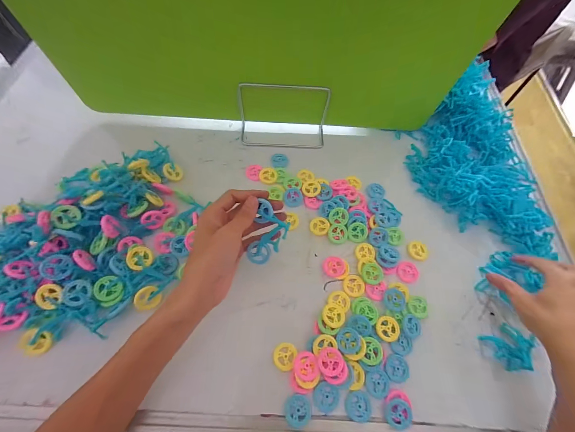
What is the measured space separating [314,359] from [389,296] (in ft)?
0.427

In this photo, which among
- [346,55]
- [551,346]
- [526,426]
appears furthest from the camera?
[346,55]

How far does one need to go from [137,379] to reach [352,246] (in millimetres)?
295

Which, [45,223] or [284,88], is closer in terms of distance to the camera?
[45,223]

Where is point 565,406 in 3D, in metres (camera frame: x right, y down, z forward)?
(0.275, 0.188, 0.240)

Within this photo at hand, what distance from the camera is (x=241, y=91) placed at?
391 mm

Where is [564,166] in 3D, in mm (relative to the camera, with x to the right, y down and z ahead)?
(1251, -223, 1100)

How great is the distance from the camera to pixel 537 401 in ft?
0.951

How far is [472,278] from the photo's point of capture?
1.182 feet

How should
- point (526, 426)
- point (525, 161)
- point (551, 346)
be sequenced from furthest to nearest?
point (525, 161)
point (526, 426)
point (551, 346)

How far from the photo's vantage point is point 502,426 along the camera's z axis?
29.0cm

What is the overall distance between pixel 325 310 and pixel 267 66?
612 mm

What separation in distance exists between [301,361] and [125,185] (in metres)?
0.324

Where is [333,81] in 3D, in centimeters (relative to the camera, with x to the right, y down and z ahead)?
(12.6, -36.8, 67.1)

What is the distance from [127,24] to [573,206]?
166.0cm

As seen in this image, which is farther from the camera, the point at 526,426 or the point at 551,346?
the point at 526,426

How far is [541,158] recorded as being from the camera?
1.171 meters

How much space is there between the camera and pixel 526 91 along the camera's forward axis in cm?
122.7

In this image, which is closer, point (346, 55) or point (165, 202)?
point (165, 202)

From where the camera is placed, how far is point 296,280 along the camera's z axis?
34.1 cm

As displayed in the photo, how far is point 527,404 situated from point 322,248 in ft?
0.999

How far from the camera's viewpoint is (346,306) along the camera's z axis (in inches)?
12.87

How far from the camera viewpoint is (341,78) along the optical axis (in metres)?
0.664
